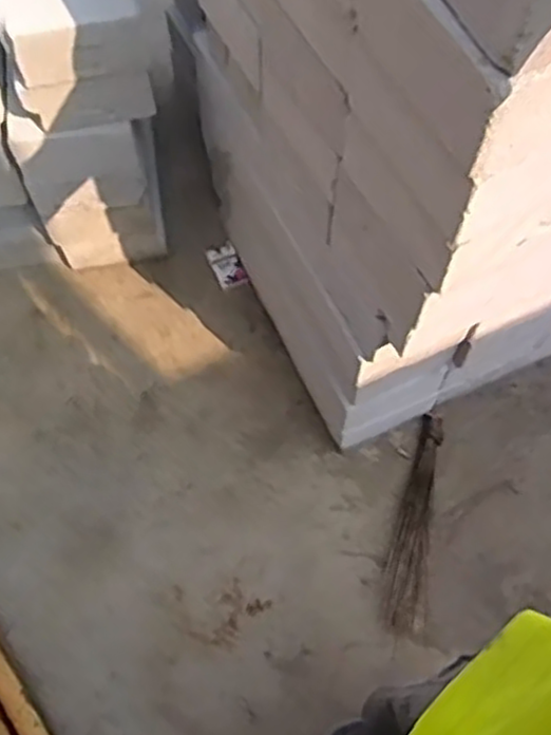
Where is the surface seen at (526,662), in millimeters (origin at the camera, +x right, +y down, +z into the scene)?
(158, 186, 478)

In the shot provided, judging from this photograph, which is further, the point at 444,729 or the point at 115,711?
the point at 115,711

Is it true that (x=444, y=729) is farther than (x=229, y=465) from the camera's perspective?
No

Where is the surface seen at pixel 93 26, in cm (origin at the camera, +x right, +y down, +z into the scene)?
(-26.0, -48.7, 113.2)

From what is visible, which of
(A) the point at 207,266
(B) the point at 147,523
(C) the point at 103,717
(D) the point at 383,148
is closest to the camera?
(D) the point at 383,148

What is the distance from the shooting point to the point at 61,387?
157.0 centimetres

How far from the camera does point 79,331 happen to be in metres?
1.615

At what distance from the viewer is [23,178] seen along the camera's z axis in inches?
54.90

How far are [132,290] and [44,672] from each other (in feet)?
2.482

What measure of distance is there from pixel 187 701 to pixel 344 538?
15.32 inches

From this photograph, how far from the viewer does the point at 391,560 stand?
4.475 ft

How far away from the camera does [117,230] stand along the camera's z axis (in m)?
1.580

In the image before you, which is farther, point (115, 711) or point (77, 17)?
point (115, 711)

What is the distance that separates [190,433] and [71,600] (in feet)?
1.220

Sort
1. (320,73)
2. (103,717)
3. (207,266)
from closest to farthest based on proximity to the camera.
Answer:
(320,73) → (103,717) → (207,266)

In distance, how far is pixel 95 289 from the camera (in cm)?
165.8

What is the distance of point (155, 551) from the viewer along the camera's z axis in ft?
4.652

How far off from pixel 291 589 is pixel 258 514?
152 millimetres

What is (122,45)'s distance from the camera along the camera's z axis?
116.7 cm

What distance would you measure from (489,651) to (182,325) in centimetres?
118.8

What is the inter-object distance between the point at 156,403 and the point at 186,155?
0.554 meters

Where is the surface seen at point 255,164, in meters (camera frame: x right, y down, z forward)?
(-0.030, -0.320, 1.234)

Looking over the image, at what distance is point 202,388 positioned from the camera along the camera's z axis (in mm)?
1562
